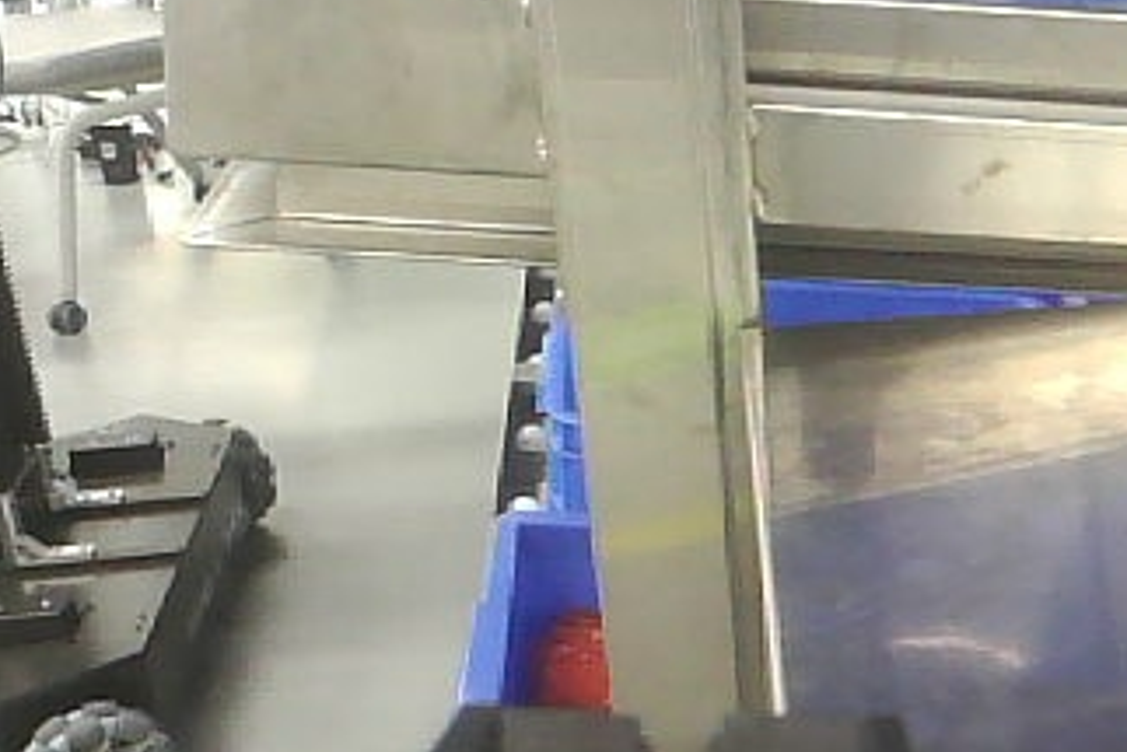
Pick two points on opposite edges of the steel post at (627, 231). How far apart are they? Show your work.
Actual span ~ 6.3 cm
Edges: (559, 236), (754, 224)
Span in pixels = sqrt((754 - 559)**2 + (236 - 224)**2) = 195 px
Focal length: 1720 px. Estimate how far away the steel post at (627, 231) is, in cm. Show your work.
Depth = focal length * actual span / span in pixels = 1720 * 6.3 / 195 = 55.6 cm
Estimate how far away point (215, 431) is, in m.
2.108
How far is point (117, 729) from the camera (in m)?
1.543
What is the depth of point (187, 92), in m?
0.584
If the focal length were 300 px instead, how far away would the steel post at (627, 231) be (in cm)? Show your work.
Depth = focal length * actual span / span in pixels = 300 * 6.3 / 195 = 9.7 cm
